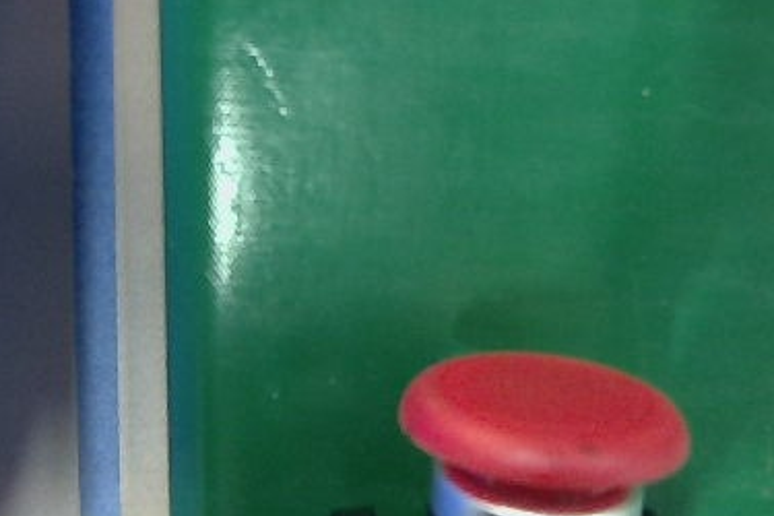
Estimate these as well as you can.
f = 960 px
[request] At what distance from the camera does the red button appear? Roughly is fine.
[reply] 5 inches
